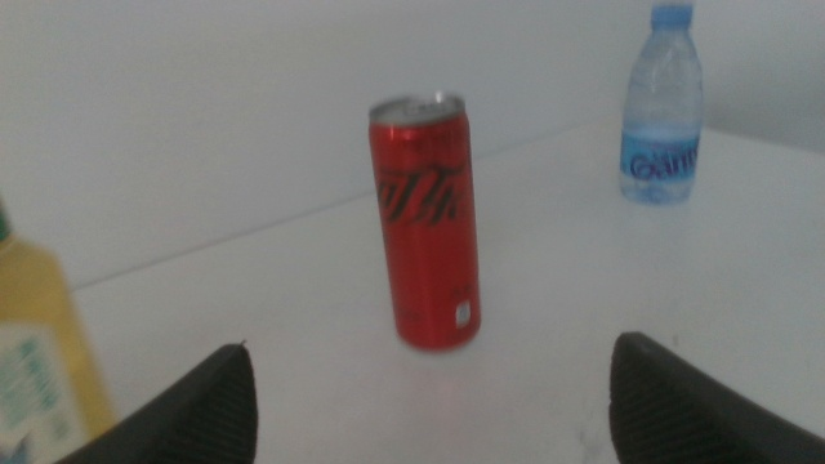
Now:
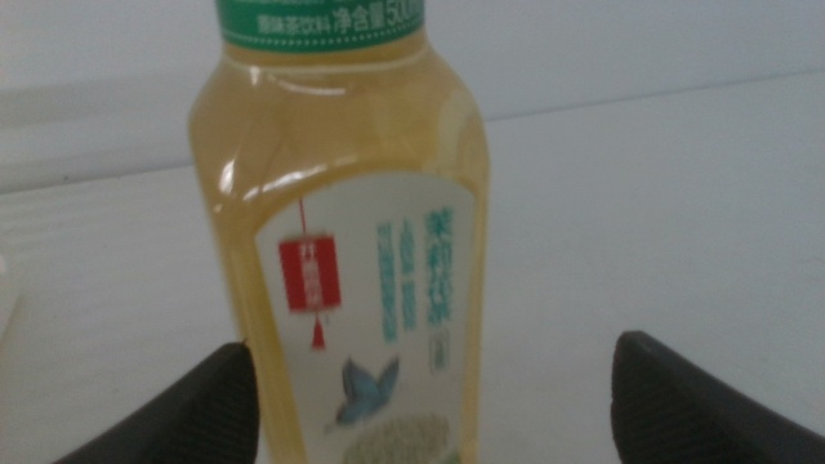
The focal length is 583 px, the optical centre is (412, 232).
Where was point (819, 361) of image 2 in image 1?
[418, 363]
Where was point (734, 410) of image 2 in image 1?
on the gripper
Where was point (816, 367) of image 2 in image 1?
[414, 368]
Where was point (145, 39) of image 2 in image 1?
out of view
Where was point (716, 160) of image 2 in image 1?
hidden
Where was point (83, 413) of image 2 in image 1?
out of view
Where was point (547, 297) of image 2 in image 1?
hidden
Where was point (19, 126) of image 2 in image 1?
out of view
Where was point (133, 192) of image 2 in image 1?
out of view
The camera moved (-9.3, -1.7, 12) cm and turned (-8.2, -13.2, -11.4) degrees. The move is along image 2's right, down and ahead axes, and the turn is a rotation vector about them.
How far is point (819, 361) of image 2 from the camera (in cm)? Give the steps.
Same point in image 1: (418, 363)
Lens distortion: small
With the camera's turn undone = (418, 363) rotated by (8.2, 13.2, 11.4) degrees = (535, 292)
Disparity in x = 535 - 819 = -284 px
Pixels from centre = 535 - 412 = 123 px
Depth = (focal length * move right - pixels from centre * move ahead) / disparity = (583 * (-9.3) - 123 * 12) / (-284) = (-5421.9 - 1476) / (-284) = -6897.9 / (-284) = 24.3 cm
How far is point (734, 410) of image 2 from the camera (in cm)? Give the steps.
Same point in image 1: it moves with the camera, so can't triangulate
Depth by eye ~ 8.5 cm
